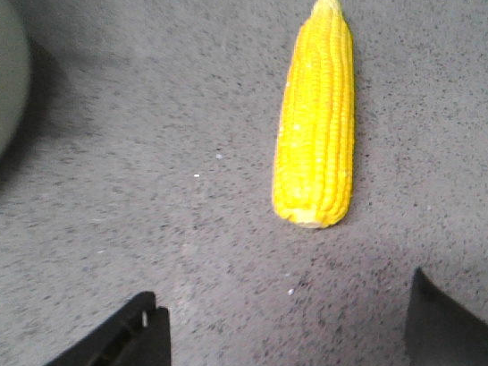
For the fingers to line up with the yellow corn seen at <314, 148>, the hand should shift 0.8 in right.
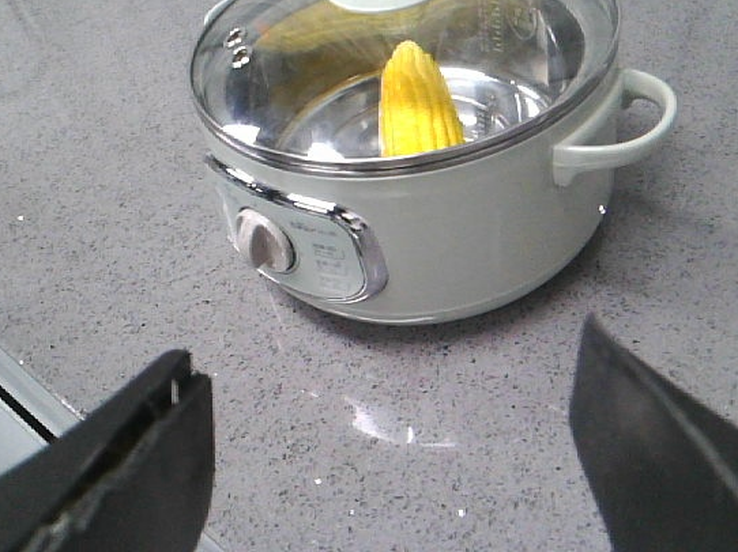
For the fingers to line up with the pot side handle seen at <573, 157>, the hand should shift 3.5 in right.
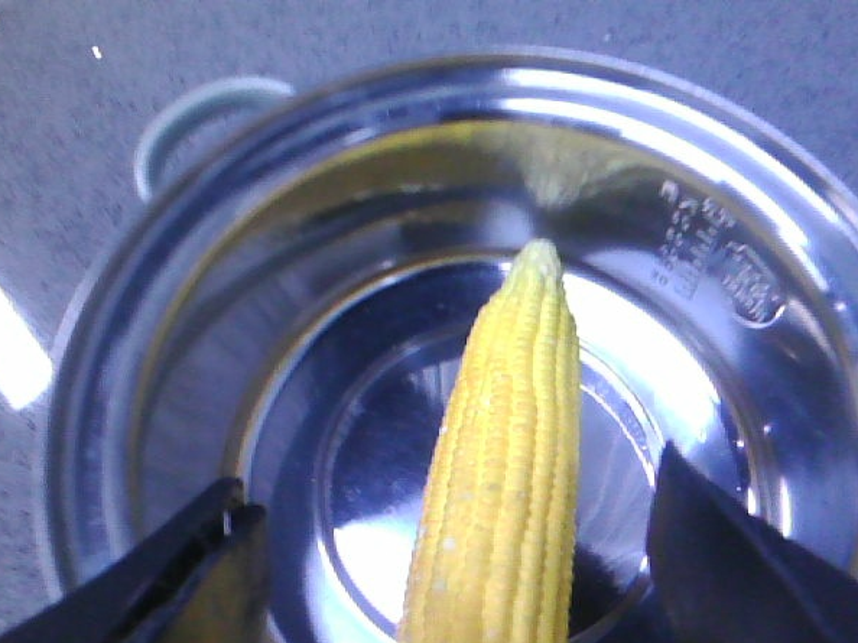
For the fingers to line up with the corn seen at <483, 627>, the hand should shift 0.3 in right.
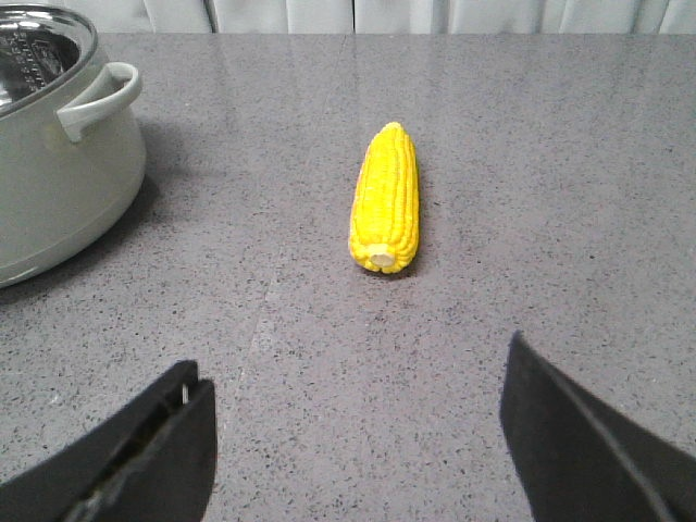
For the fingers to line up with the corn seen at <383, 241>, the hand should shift 0.9 in right.
